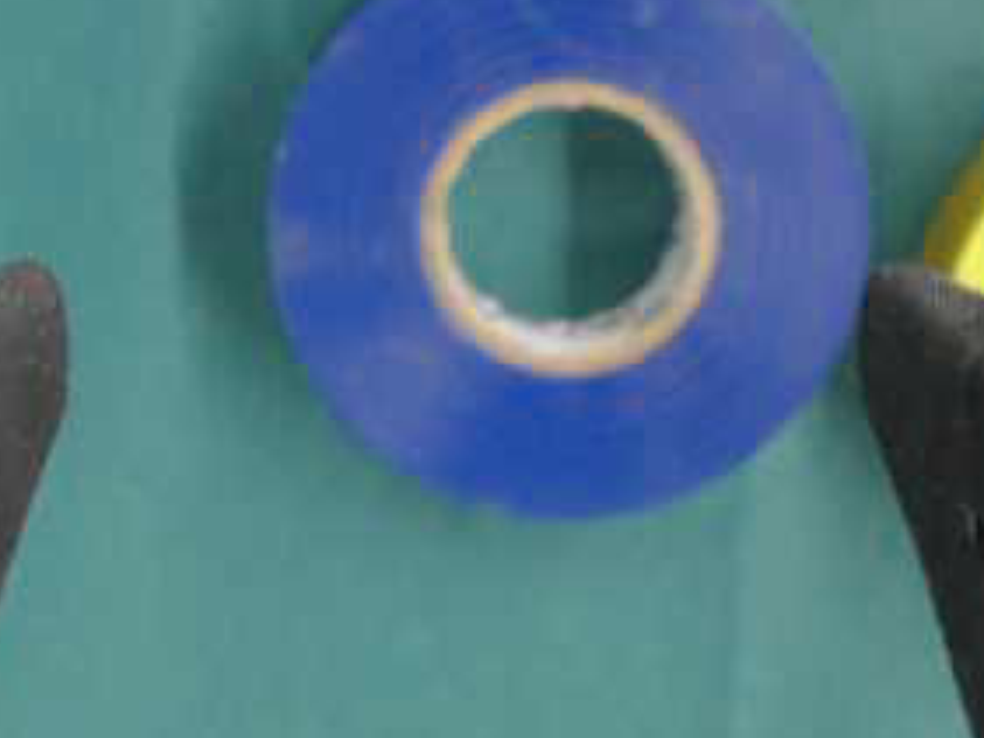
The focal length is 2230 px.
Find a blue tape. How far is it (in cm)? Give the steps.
Pixel: (502, 15)
Edge pixels: (358, 430), (777, 12)
Span in pixels = sqrt((777 - 358)^2 + (430 - 12)^2) = 592 px
True span ≈ 7.3 cm
Depth = focal length * true span / span in pixels = 2230 * 7.3 / 592 = 27.5 cm
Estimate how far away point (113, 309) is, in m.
0.294
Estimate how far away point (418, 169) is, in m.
0.274
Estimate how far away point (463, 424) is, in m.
0.279
